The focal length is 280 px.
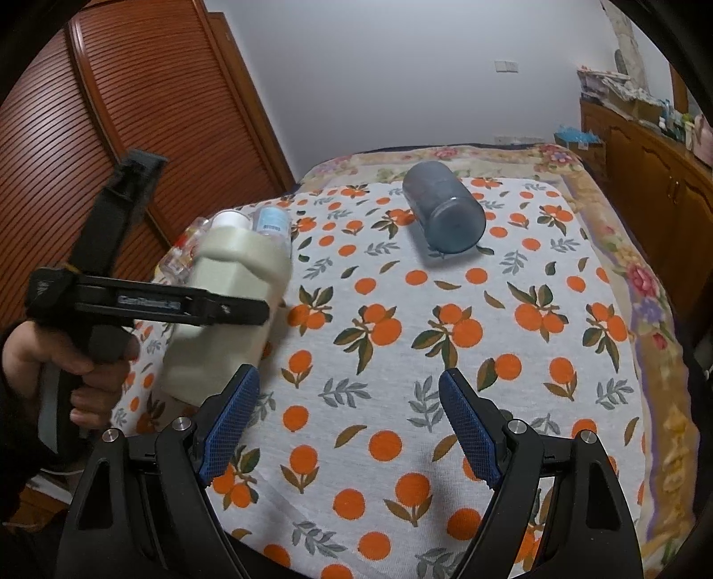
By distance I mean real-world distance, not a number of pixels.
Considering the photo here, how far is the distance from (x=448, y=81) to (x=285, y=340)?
211.4 cm

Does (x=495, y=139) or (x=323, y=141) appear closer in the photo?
(x=495, y=139)

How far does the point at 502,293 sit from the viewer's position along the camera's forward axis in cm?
20.8

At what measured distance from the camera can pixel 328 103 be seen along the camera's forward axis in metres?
1.814

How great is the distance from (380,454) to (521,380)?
0.349 feet

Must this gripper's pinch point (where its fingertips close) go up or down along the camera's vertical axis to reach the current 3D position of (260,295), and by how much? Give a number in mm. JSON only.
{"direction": "up", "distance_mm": 36}

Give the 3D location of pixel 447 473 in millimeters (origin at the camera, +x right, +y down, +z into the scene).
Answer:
(58, 106, 131)

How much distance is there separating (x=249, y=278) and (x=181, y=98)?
115.0 cm

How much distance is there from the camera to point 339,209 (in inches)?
15.22

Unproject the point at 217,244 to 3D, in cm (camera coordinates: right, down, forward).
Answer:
(-9.4, -3.6, 17.7)

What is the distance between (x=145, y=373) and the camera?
26.4 cm

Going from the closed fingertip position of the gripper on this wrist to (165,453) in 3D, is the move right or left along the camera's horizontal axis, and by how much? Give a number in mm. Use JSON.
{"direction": "left", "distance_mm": 54}

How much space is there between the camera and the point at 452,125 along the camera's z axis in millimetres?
1686

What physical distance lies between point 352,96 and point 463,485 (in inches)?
90.68

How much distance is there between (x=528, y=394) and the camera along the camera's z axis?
0.145m

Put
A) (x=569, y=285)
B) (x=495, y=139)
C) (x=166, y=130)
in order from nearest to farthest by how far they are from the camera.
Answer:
(x=569, y=285) → (x=166, y=130) → (x=495, y=139)

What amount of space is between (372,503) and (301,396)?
0.321ft

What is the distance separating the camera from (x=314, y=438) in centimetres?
17.1

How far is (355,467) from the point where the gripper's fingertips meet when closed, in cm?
7.6

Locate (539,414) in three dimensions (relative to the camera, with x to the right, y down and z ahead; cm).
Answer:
(12.3, 7.7, 13.3)

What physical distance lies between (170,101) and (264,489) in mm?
1238

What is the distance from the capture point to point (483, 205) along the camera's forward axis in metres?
0.304

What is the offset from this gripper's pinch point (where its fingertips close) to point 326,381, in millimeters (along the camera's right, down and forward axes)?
(-18, 30, 72)

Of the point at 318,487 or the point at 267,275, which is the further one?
the point at 267,275

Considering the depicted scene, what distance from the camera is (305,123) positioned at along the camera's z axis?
6.540ft

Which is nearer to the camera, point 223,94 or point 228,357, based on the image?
point 228,357

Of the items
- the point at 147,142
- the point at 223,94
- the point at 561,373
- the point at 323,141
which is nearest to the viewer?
the point at 561,373
